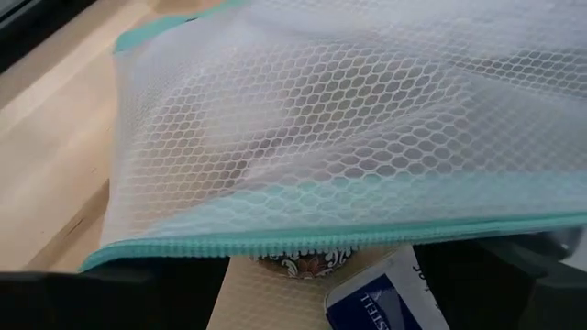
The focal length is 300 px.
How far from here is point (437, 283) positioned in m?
0.088

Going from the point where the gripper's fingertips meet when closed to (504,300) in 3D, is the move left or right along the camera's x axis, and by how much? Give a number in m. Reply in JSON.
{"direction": "right", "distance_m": 0.035}

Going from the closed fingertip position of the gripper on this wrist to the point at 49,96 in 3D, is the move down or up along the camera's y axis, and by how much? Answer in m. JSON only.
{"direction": "up", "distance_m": 0.073}

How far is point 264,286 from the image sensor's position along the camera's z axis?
14.7 cm

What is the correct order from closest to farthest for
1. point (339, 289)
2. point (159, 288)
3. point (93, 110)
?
point (159, 288) → point (339, 289) → point (93, 110)

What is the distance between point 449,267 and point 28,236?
0.221 m

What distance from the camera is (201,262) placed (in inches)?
2.99

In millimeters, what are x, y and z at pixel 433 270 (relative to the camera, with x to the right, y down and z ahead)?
(42, 31, 90)

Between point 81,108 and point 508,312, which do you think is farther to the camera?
point 81,108

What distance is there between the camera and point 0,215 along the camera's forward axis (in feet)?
0.597

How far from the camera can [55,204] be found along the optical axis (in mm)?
181

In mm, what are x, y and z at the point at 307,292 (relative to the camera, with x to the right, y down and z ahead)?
(6, 61, 144)

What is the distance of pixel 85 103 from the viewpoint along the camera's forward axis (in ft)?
0.703

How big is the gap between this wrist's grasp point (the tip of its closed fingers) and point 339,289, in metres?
0.049

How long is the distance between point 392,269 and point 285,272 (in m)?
0.051

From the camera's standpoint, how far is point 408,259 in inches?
5.48

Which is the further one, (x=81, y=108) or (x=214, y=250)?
(x=81, y=108)

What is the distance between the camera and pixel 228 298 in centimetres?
14.6

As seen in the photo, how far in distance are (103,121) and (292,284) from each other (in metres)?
0.171

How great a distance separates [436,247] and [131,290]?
79mm

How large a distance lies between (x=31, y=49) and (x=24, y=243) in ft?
0.553

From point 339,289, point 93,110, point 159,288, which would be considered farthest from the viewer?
point 93,110

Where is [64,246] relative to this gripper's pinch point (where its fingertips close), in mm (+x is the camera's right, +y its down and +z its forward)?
(-142, 26, 58)

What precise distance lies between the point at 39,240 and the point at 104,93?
0.351ft

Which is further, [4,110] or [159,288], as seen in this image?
[4,110]

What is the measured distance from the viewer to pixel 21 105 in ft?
0.722

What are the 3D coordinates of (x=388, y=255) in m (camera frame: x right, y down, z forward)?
(0.045, 0.042, 0.143)
